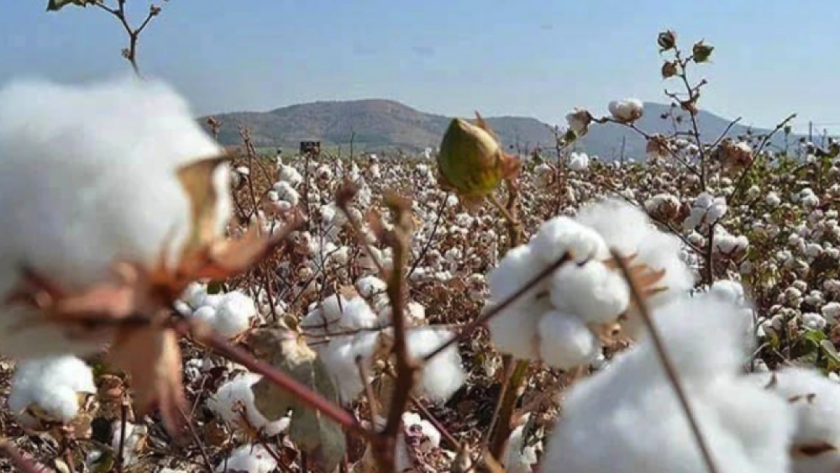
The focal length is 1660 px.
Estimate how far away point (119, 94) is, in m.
0.664
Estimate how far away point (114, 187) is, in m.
0.639
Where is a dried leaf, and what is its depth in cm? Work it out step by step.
Position in the image: (153, 370)
Edge pixels: (135, 328), (178, 431)
Apparent size = √((178 − 135)² + (431 − 328)²) = 112 px
Actual size ≈ 4.4 cm
Distance from the camera = focal length × actual size / apparent size = 1660 × 4.4 / 112 = 65.2 cm
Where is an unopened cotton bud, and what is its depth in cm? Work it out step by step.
Position in the image: (473, 160)
Edge pixels: (453, 119), (488, 194)
Apparent size = √((488 − 453)² + (194 − 119)²) = 83 px
Actual size ≈ 4.3 cm
Distance from the camera = focal length × actual size / apparent size = 1660 × 4.3 / 83 = 86.0 cm
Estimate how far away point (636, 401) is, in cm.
66.1
